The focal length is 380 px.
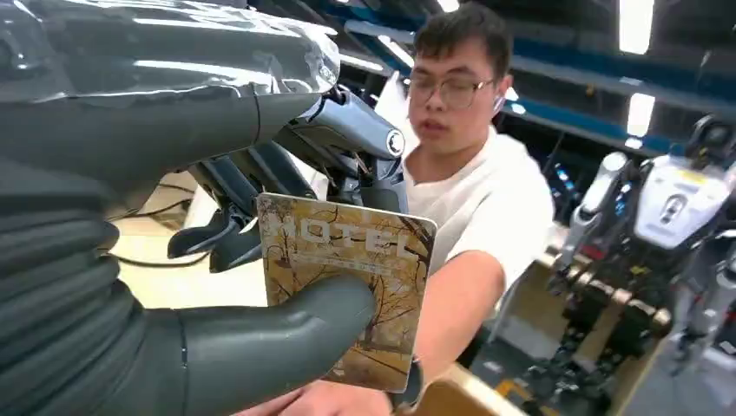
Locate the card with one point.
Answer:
[397, 295]

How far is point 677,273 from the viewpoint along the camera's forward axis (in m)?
1.603

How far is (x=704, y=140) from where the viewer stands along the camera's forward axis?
1564mm
